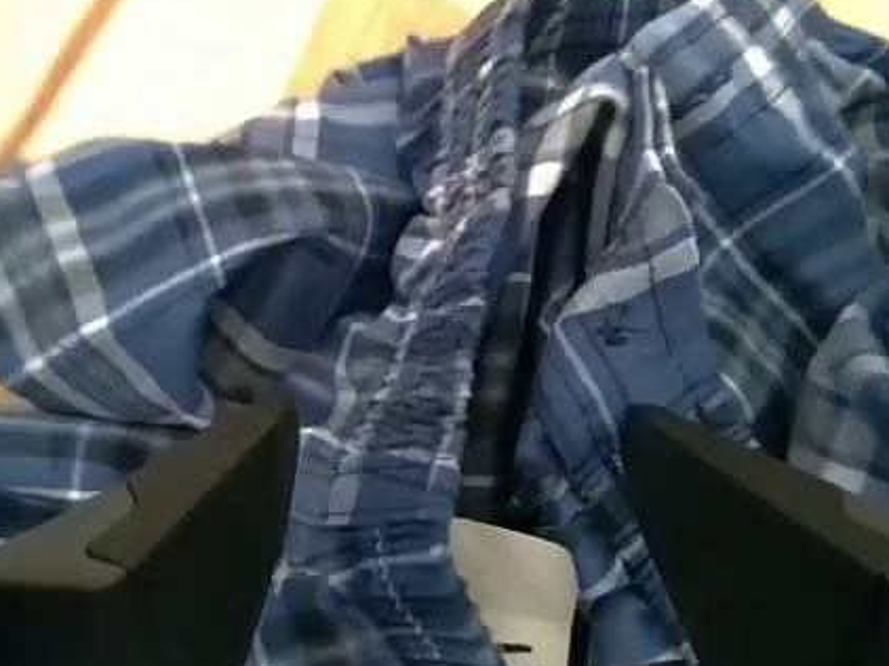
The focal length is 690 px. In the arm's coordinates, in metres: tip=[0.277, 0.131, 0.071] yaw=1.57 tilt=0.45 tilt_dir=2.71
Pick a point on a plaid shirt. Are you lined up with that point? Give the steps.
Plaid shirt: at (645, 197)
Spot straight below the gripper: (445, 442)
Offset right in the picture ~ 0.037 m
Offset up in the picture ~ 0.044 m
Picture right, in the arm's axes = (cos(yaw), sin(yaw)) = (cos(1.57), sin(1.57)) = (0.001, 1.000)
Picture up, in the arm's axes = (-sin(yaw), cos(yaw)) = (-1.000, 0.001)
Move = offset right * picture right + offset up * picture up = 0.037 * (0.001, 1.000) + 0.044 * (-1.000, 0.001) = (-0.044, 0.037) m
Goal = tip + move = (0.277, 0.131) + (-0.044, 0.037) = (0.233, 0.168) m
Distance to move = sqrt((-0.044)**2 + 0.037**2) = 0.057 m
Lined up (within 0.02 m)? 0.057 >= 0.02, so no
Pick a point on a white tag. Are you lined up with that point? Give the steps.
White tag: at (538, 612)
Spot straight below the gripper: (445, 442)
Offset right in the picture ~ 0.023 m
Offset up in the picture ~ -0.035 m
Picture right, in the arm's axes = (cos(yaw), sin(yaw)) = (cos(1.57), sin(1.57)) = (0.001, 1.000)
Picture up, in the arm's axes = (-sin(yaw), cos(yaw)) = (-1.000, 0.001)
Move = offset right * picture right + offset up * picture up = 0.023 * (0.001, 1.000) + (-0.035) * (-1.000, 0.001) = (0.035, 0.023) m
Goal = tip + move = (0.277, 0.131) + (0.035, 0.023) = (0.312, 0.154) m
Distance to move = sqrt(0.035**2 + 0.023**2) = 0.042 m
Lined up (within 0.02 m)? 0.042 >= 0.02, so no
